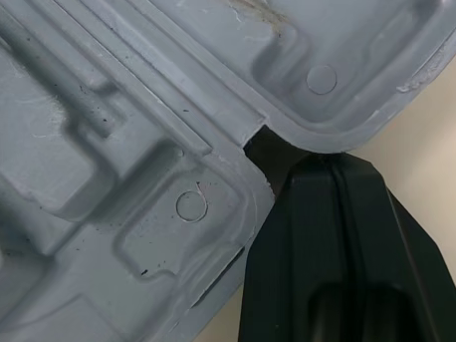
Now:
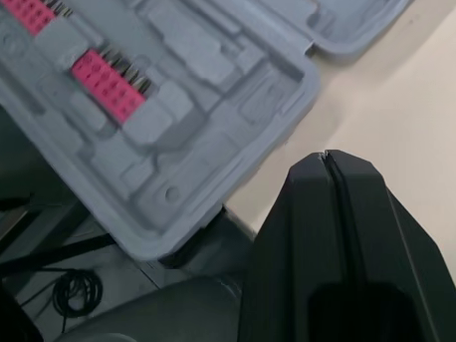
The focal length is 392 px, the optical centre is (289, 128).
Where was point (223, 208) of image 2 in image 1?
out of view
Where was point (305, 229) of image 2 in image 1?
on the gripper
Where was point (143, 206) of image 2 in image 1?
out of view
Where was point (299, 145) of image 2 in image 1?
out of view
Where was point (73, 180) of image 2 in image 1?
out of view
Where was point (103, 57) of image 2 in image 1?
out of view
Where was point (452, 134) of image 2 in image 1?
out of view
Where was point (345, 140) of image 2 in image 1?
out of view
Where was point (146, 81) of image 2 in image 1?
out of view
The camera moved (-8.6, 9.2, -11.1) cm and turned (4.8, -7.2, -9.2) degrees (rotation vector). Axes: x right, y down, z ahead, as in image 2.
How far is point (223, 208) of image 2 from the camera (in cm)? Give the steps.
Match in image 1: out of view, so can't triangulate
Depth ≈ 19.1 cm
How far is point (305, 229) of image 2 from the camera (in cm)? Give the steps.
Match in image 1: it moves with the camera, so can't triangulate
Depth ≈ 6.5 cm
